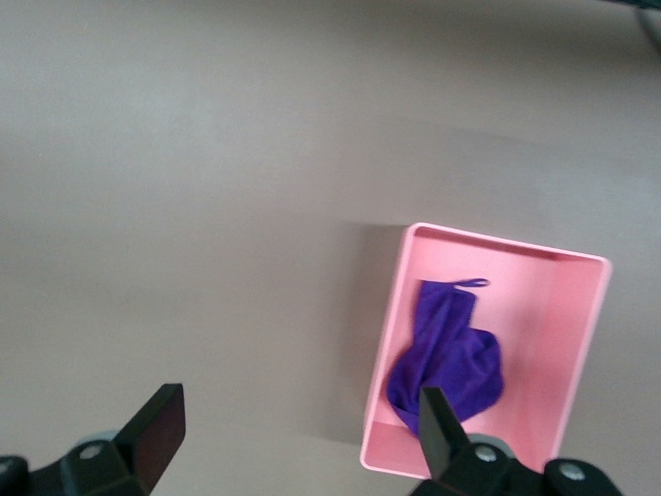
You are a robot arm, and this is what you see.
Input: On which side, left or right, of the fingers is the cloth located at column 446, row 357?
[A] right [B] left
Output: A
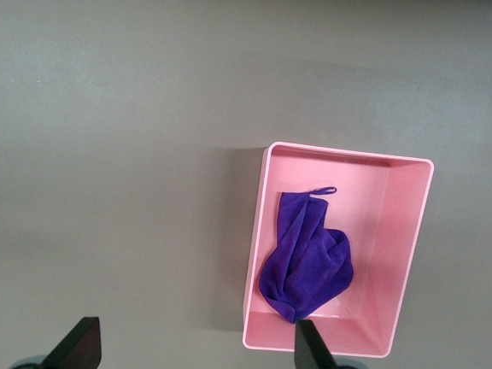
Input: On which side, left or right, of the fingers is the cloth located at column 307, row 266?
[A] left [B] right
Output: B
